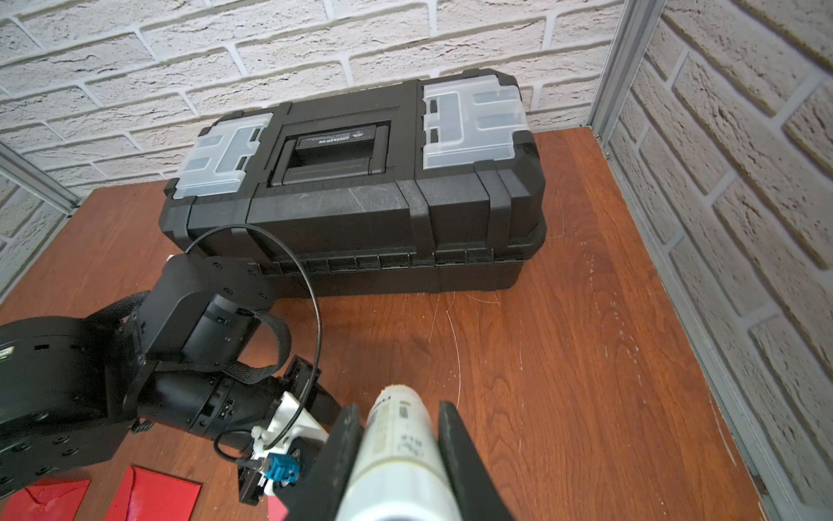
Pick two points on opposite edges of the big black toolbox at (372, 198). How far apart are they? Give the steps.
Actual size: about 37.6 cm
Edges: (165, 234), (541, 170)
Size in the image = sqrt((541 - 165)^2 + (234 - 170)^2) = 381 px
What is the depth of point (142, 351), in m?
0.17
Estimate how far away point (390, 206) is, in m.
0.26
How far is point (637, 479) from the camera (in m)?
0.26
